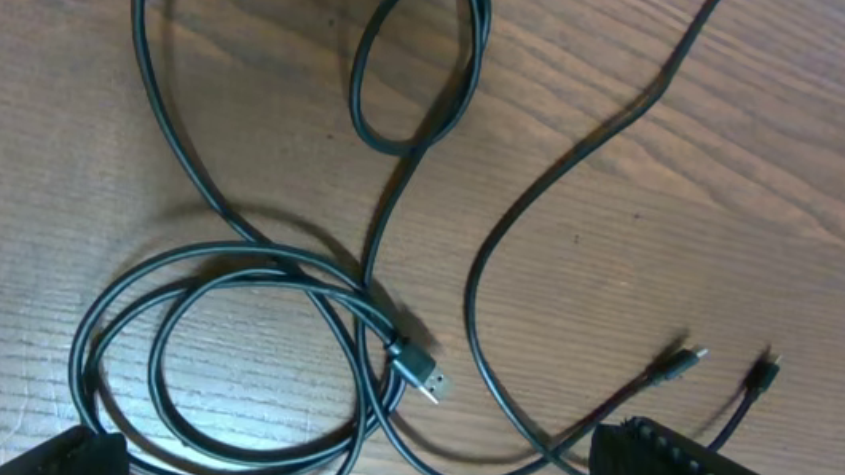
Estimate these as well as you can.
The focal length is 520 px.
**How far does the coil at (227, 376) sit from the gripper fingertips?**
About 5.4 inches straight-line.

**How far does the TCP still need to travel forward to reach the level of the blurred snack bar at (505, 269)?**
The camera can't see the blurred snack bar from here.

